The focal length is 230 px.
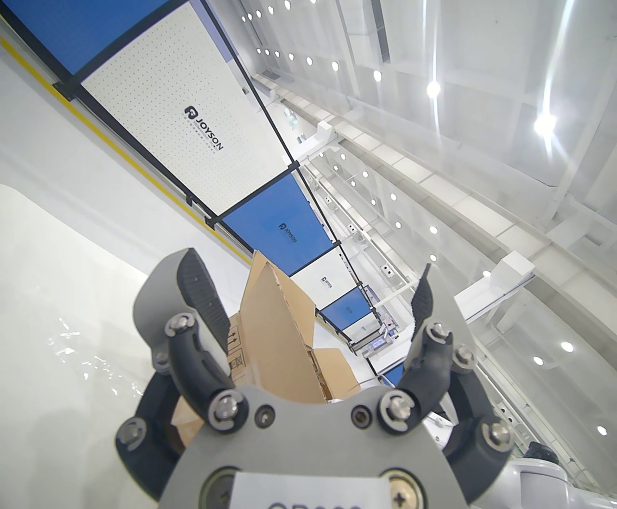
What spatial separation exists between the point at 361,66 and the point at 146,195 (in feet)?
25.55

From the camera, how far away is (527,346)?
6.42 metres

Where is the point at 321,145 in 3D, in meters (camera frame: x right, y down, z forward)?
(0.237, -4.106, 8.549)

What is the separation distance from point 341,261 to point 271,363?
347.4 centimetres

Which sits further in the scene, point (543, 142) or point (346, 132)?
point (346, 132)

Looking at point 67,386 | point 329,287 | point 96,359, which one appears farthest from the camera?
point 329,287

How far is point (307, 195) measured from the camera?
8.989 ft

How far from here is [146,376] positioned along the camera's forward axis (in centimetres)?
33.6

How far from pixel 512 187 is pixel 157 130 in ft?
22.62

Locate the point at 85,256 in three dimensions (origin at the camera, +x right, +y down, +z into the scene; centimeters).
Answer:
(-37.2, 0.3, 35.2)

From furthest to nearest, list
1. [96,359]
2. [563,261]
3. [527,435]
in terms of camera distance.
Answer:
[527,435]
[563,261]
[96,359]

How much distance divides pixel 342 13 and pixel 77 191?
832.7 centimetres

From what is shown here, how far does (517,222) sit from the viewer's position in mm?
5384

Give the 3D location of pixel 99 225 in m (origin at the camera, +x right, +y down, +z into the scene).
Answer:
(-1.142, -0.154, 1.156)

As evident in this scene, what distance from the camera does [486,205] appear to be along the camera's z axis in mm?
5862

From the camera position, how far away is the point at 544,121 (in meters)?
3.92

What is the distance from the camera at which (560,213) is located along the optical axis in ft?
15.58

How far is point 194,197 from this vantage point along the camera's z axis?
2.26 m

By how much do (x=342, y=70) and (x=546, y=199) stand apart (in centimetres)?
701.0

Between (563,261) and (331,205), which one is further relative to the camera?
(331,205)

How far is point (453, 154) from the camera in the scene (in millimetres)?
6036

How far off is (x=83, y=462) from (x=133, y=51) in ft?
7.25

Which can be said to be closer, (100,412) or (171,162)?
(100,412)
